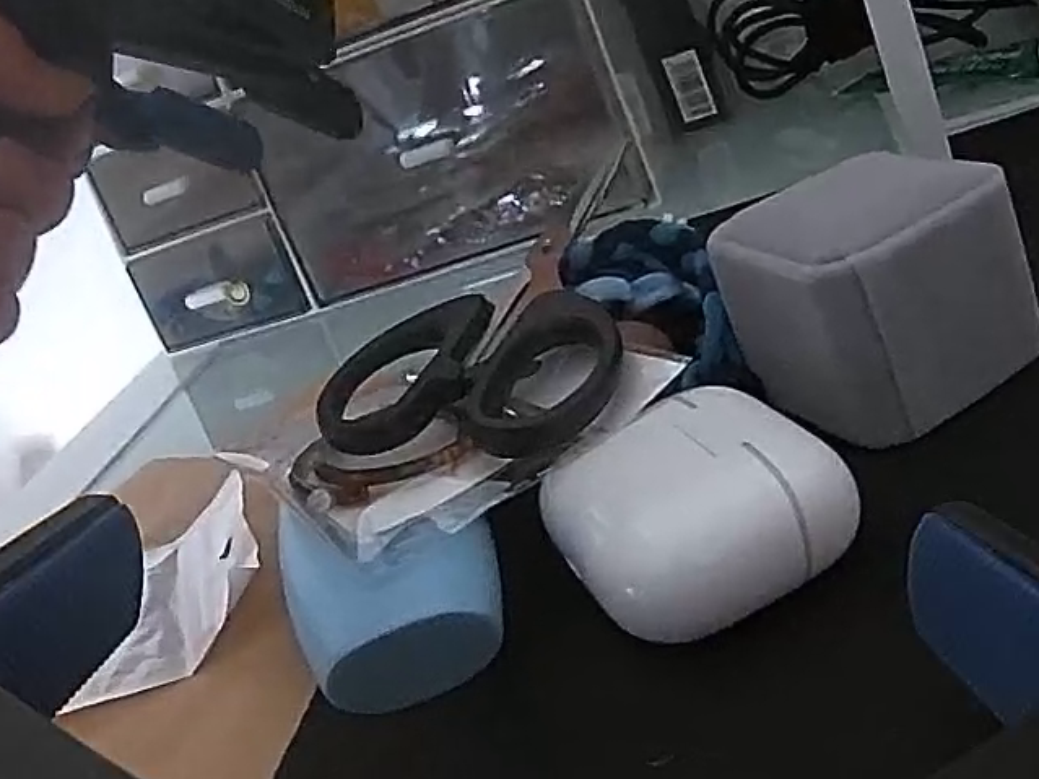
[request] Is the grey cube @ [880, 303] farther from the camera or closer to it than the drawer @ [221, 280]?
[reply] Closer.
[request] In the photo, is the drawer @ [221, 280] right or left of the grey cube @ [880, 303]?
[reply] Left.
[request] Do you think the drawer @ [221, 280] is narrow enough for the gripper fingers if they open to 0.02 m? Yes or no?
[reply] No.
